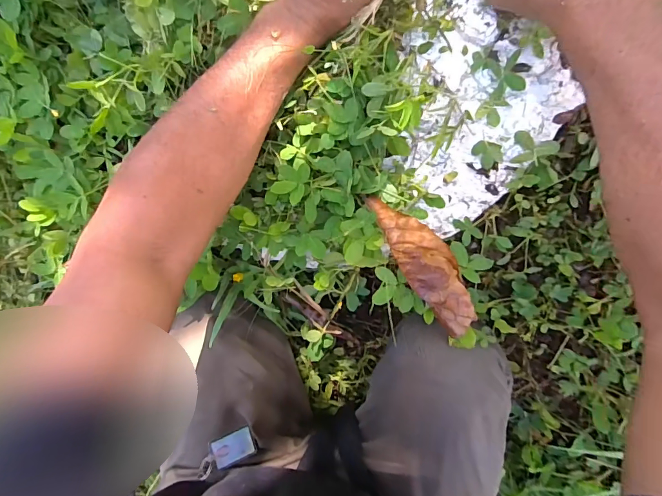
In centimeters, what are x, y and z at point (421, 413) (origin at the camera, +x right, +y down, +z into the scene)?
(10.3, 19.1, 47.4)

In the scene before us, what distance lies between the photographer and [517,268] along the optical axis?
1.494 ft

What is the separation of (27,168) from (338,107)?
14.49 inches

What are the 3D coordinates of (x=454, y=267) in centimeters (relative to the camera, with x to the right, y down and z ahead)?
(10.8, 1.7, 36.3)

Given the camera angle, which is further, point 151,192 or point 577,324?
point 577,324

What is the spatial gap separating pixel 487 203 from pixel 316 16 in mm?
232

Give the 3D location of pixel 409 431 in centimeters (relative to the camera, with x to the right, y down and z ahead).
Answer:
(8.9, 21.1, 47.0)

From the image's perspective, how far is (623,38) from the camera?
0.25m

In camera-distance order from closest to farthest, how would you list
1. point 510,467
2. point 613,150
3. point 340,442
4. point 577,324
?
point 613,150 → point 577,324 → point 340,442 → point 510,467

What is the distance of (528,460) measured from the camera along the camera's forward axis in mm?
604

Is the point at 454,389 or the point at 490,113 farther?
the point at 454,389

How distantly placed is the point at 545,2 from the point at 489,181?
0.15 meters

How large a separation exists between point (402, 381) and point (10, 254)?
25.43 inches

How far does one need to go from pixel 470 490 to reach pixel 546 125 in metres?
0.39

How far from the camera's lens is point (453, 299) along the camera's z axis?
37.0 centimetres

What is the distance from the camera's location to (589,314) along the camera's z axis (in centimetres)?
44.5

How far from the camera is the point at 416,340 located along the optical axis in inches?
19.62

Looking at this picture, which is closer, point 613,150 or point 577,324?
point 613,150

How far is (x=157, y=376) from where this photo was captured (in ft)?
1.23

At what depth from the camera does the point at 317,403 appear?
0.66 meters

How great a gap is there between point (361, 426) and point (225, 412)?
0.18 metres

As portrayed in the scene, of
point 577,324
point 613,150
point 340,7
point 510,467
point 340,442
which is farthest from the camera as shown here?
point 510,467

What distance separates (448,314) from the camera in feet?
1.21
